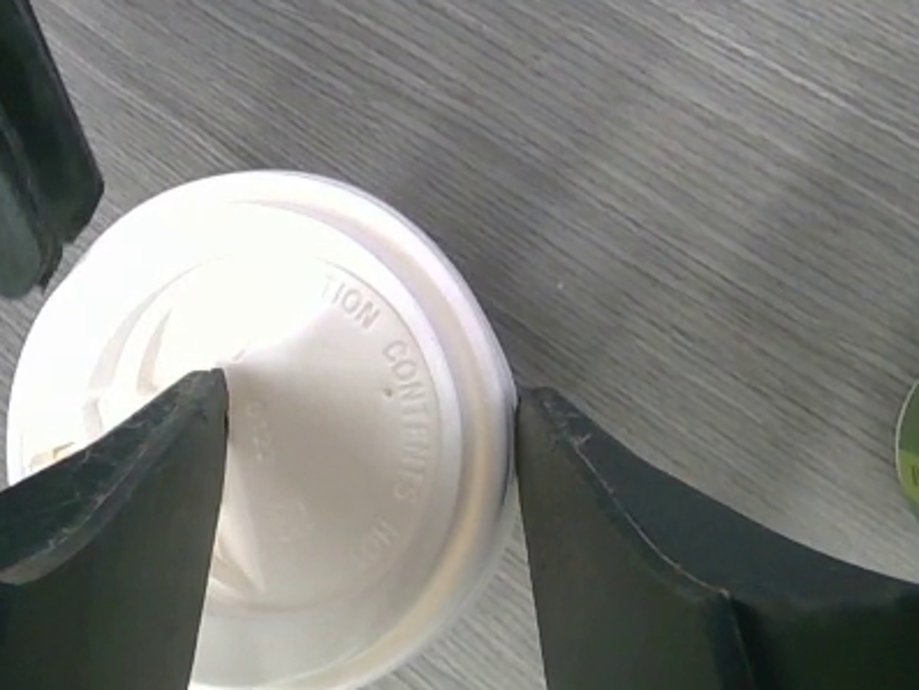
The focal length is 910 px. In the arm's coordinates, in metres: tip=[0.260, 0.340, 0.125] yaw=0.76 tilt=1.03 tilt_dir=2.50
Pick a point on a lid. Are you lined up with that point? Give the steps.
Lid: pixel (369, 487)
Going straight down, the gripper lands at: (368, 409)
Offset right in the picture ≈ 0.002 m
Offset up in the picture ≈ -0.012 m
Picture right, in the arm's axes = (cos(yaw), sin(yaw)) = (cos(0.76), sin(0.76)) = (0.725, 0.689)
Picture up, in the arm's axes = (-sin(yaw), cos(yaw)) = (-0.689, 0.725)
Move = offset right × picture right + offset up × picture up = 0.002 × (0.725, 0.689) + (-0.012) × (-0.689, 0.725) = (0.010, -0.007) m
New position = tip + move = (0.260, 0.340) + (0.010, -0.007) = (0.270, 0.333) m
Length of the move = √(0.010² + (-0.007)²) = 0.012 m
Lined up (within 0.02 m)? 0.012 < 0.02, so yes
